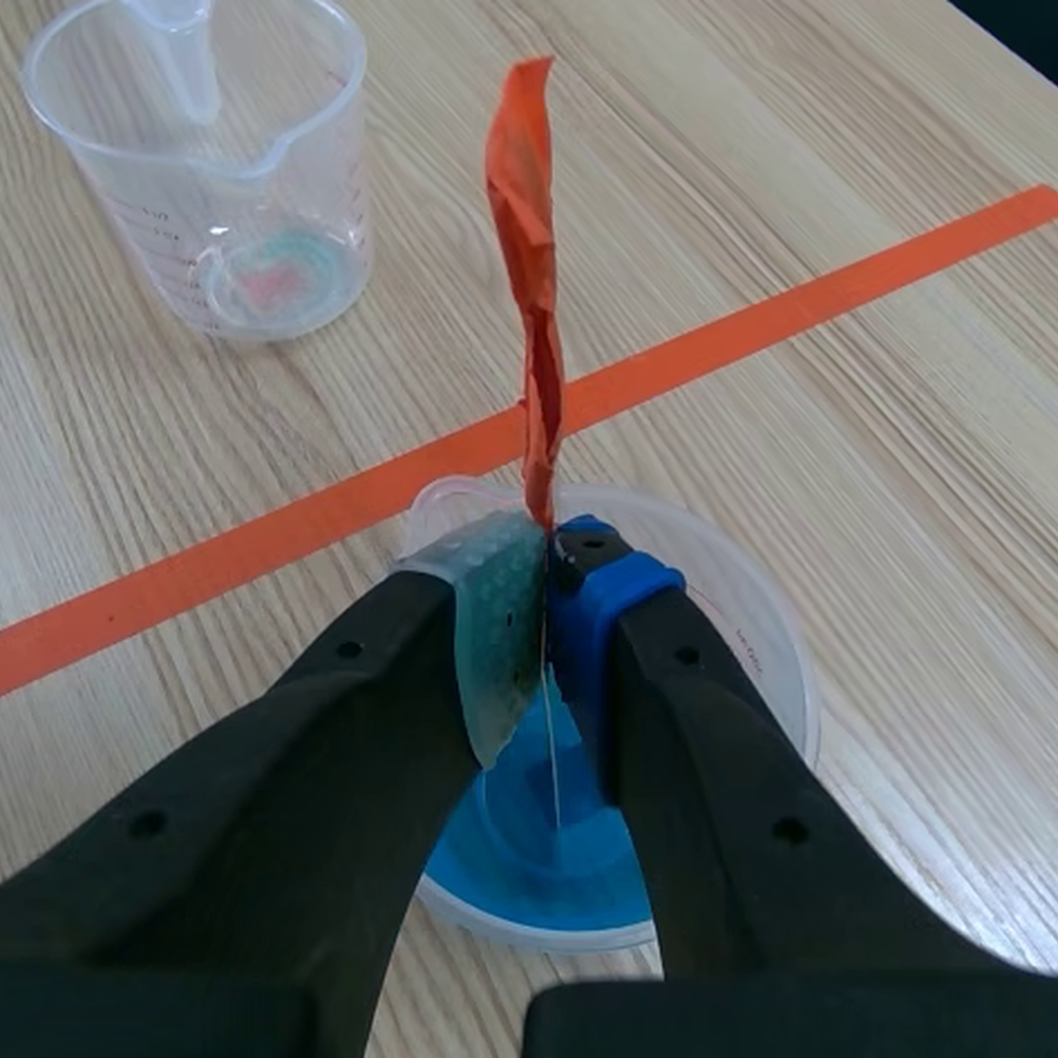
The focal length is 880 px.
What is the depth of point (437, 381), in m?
0.310
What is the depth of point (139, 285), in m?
0.318
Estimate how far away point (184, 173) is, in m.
0.231
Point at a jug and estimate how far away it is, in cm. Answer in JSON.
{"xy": [204, 112], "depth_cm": 29.8}
